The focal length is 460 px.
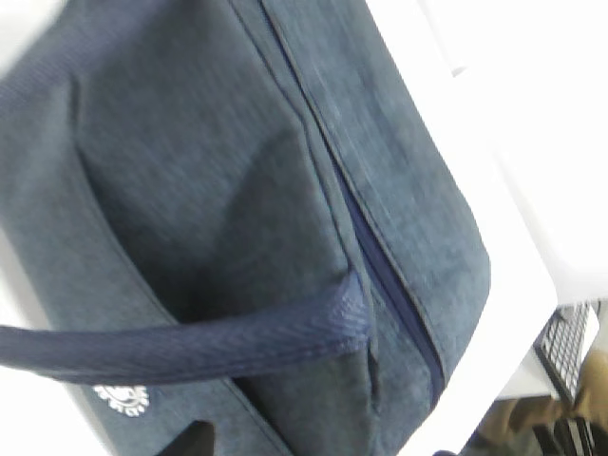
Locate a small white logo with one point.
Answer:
[121,397]

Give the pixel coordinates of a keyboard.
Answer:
(570, 351)

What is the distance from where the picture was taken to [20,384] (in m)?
0.267

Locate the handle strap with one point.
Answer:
(190, 342)
